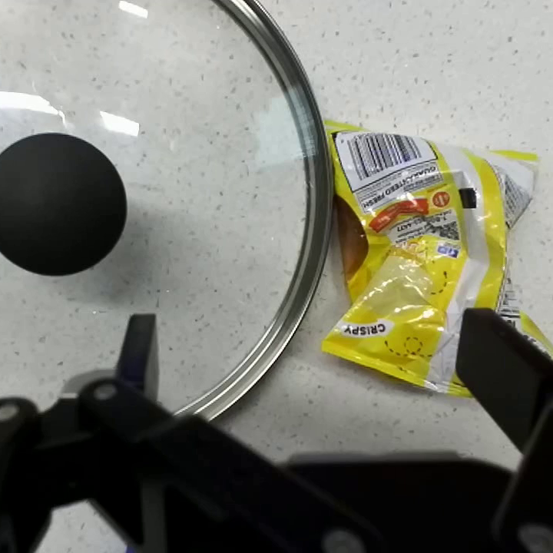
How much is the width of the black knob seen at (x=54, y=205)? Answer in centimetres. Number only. 5.8
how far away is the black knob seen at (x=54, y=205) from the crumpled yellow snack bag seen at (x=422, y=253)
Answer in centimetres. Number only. 17.7
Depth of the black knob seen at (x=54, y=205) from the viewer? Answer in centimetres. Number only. 22.7
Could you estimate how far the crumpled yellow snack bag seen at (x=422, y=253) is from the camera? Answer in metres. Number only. 0.279
